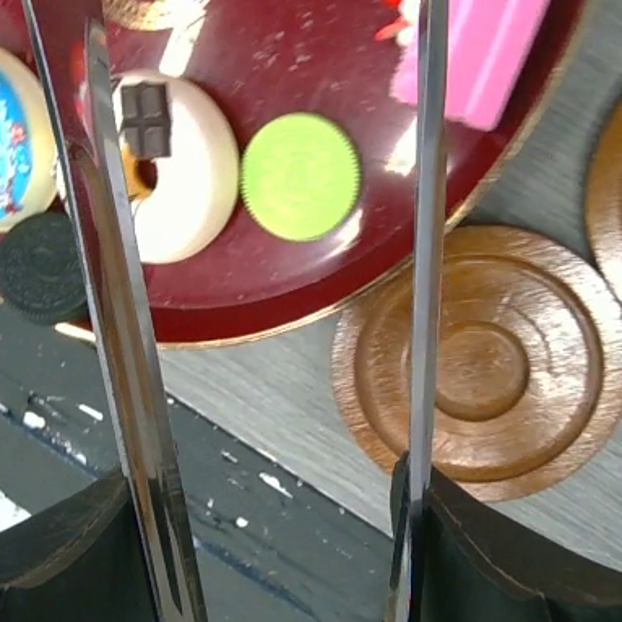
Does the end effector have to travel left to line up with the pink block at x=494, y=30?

no

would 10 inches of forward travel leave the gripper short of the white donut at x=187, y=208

no

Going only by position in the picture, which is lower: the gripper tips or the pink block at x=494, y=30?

the gripper tips

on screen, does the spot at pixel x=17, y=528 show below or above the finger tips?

below

